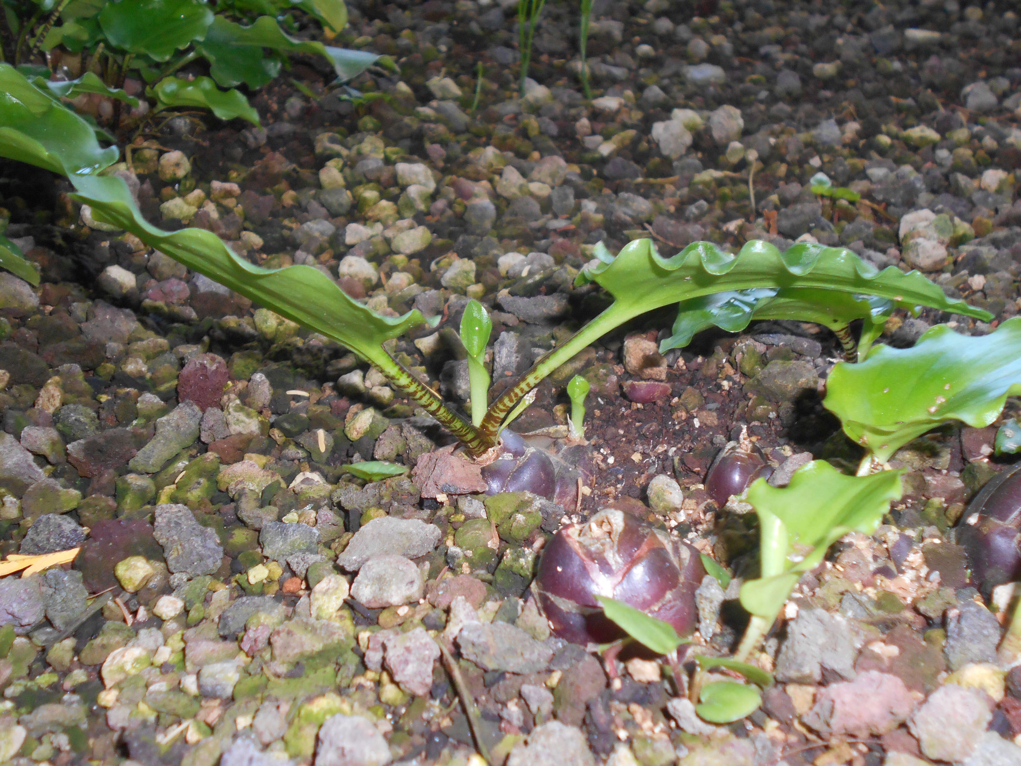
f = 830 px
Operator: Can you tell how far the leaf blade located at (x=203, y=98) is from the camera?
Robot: approximately 20.2 inches
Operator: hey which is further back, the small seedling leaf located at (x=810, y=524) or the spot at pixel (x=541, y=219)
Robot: the spot at pixel (x=541, y=219)
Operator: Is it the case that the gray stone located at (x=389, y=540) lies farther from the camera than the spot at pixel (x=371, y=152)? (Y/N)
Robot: N
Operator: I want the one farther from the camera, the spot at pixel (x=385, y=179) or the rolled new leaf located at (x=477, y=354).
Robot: the spot at pixel (x=385, y=179)
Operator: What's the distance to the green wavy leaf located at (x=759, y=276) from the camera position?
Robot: approximately 13.7 inches
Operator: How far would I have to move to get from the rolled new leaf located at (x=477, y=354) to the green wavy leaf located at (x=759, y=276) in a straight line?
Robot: approximately 4.9 inches
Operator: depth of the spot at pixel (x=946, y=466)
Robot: approximately 14.9 inches
